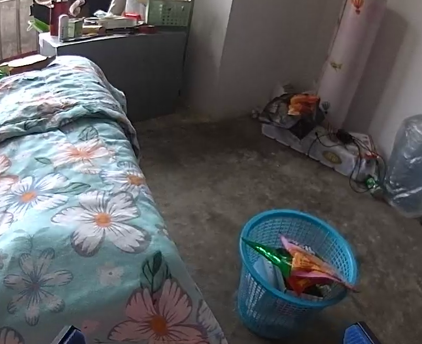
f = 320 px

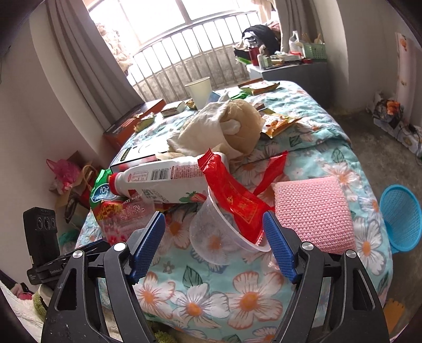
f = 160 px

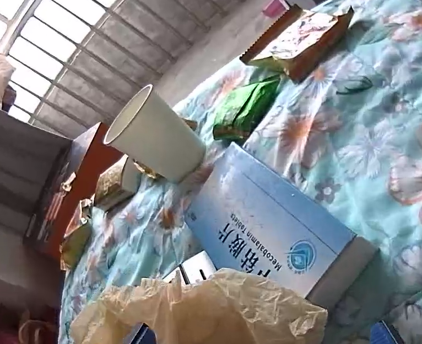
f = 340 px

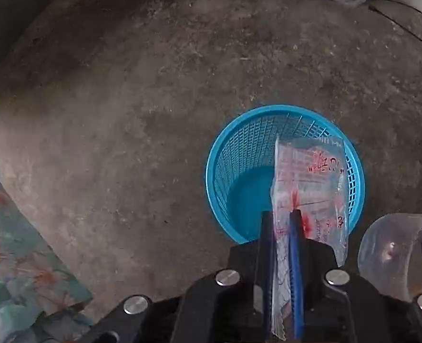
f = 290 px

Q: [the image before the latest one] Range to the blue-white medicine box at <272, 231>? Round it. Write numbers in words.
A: Eighteen centimetres.
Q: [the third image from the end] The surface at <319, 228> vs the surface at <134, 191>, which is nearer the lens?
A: The surface at <319, 228>.
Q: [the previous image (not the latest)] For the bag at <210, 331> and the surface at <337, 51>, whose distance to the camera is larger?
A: The surface at <337, 51>.
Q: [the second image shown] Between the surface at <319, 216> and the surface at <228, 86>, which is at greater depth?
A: The surface at <228, 86>.
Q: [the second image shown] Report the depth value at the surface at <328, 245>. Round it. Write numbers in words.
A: Eleven centimetres.
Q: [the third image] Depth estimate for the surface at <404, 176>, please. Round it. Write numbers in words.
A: Seventeen centimetres.
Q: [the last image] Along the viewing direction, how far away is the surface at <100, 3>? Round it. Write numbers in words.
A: Eighty-six centimetres.
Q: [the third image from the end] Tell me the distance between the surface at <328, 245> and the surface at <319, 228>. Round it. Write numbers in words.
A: Two centimetres.
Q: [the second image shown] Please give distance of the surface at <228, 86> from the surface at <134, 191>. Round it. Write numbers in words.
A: Two hundred twenty-three centimetres.
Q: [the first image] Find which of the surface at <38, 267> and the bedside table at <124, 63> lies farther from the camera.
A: The bedside table at <124, 63>.
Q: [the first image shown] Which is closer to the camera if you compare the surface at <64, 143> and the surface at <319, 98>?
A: The surface at <64, 143>.
